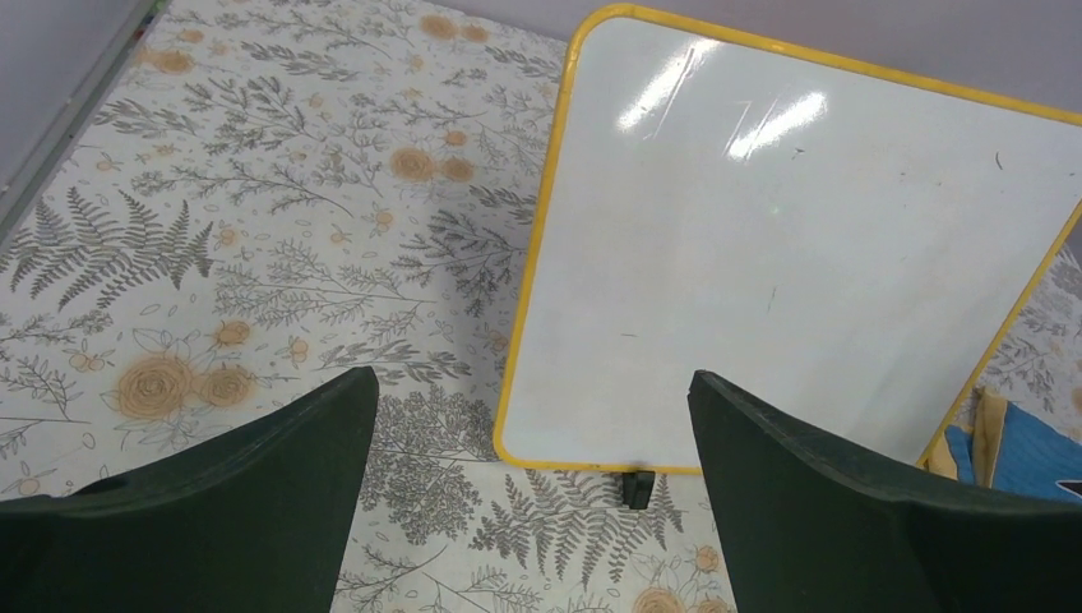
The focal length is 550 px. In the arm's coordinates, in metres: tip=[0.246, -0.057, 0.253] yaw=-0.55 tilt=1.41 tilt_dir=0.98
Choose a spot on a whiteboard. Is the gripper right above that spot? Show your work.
Whiteboard: pixel (805, 213)
Where the gripper would land: (444, 528)
Error right in the image: about 0.175 m
Error up in the image: about 0.149 m
Image right, in the arm's axes = (cos(yaw), sin(yaw)) = (cos(-0.55), sin(-0.55)) = (0.853, -0.523)
Image up, in the arm's axes = (-sin(yaw), cos(yaw)) = (0.523, 0.853)
Move = error right * image right + error up * image up = 0.175 * (0.853, -0.523) + 0.149 * (0.523, 0.853) = (0.227, 0.036) m
Target = tip + move = (0.246, -0.057) + (0.227, 0.036) = (0.473, -0.021) m
Distance to move = sqrt(0.227^2 + 0.036^2) = 0.230 m
Lined up (within 0.02 m)? 0.230 >= 0.02, so no
